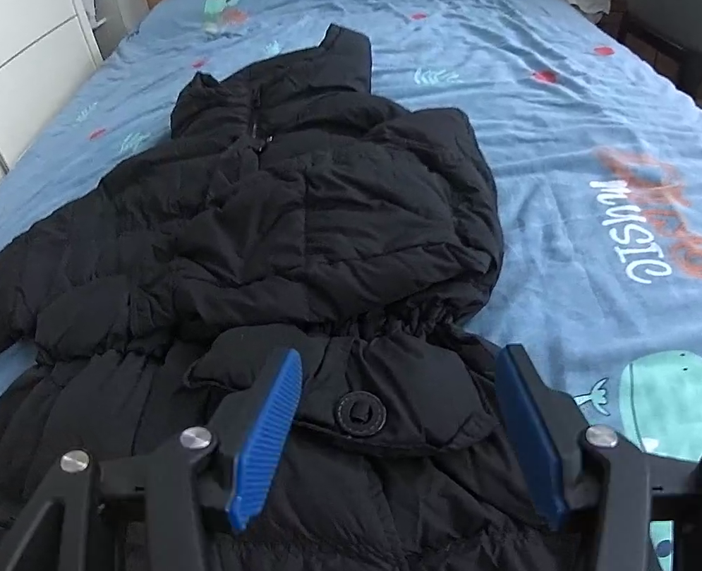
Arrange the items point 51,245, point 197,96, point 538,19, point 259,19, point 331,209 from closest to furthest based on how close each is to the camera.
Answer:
point 331,209 → point 51,245 → point 197,96 → point 538,19 → point 259,19

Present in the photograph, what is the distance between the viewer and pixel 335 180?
14.19 inches

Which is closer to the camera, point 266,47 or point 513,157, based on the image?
point 513,157

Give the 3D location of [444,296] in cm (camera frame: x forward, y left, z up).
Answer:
(31.7, -6.9, -0.8)

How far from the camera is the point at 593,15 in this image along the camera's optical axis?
1.072 m

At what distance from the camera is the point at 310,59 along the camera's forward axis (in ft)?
1.731

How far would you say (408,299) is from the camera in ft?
1.057

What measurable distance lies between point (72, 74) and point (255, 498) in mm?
1850

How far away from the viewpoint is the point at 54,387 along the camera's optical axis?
336 millimetres

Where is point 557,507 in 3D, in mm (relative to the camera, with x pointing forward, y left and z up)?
(64, -35, -41)

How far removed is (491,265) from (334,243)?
0.127m

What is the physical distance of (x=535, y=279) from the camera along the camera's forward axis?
1.168ft

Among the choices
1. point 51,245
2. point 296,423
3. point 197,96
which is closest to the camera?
point 296,423

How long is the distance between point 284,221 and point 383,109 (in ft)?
0.692

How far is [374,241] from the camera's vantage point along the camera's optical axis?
32.6 centimetres

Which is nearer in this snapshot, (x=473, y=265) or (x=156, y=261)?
(x=473, y=265)

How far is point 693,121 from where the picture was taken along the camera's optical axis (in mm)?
468

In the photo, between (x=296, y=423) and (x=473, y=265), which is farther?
(x=473, y=265)

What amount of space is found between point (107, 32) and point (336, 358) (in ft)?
6.874

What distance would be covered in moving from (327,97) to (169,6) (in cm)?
119.7

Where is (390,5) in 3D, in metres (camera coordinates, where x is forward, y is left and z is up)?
(0.934, -0.085, 0.707)

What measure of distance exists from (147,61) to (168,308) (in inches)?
41.48

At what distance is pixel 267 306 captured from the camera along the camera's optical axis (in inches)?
12.43
